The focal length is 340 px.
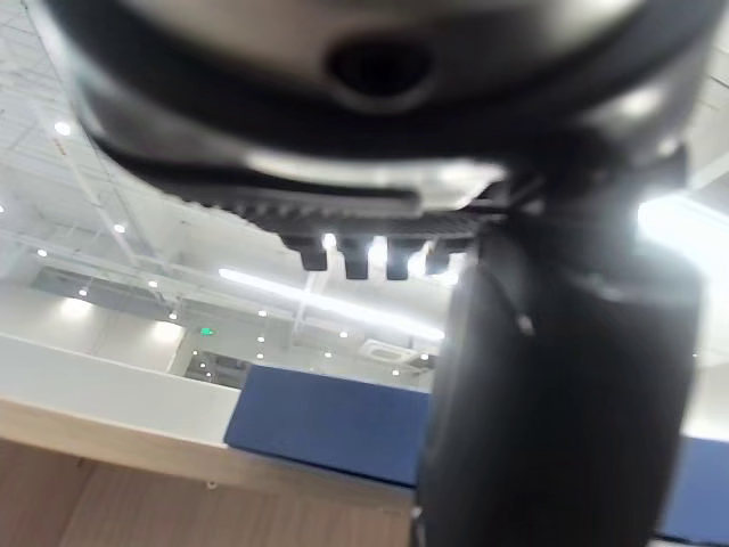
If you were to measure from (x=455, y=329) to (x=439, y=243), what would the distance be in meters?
0.045

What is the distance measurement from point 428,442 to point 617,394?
34 millimetres

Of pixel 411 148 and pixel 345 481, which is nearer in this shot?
pixel 411 148

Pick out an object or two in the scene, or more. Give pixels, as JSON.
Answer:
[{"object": "folder", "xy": [332, 433]}]

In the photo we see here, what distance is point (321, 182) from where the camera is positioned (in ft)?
0.175

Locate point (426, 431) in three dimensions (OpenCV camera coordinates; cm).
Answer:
(0.9, 2.7, 6.7)

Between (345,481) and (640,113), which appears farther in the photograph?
(345,481)

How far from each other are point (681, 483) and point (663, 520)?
18mm

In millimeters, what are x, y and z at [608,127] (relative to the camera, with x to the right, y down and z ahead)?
(28, -21, 41)

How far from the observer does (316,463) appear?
0.146m

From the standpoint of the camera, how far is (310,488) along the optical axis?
18.2cm

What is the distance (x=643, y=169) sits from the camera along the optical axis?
0.144 feet

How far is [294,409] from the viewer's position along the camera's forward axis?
15.7 cm

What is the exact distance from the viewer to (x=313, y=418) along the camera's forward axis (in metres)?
0.156

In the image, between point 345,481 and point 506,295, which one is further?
point 345,481

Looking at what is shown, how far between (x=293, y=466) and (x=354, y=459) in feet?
0.094

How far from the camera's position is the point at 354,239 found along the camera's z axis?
0.088 m

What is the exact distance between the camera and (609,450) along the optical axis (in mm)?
45
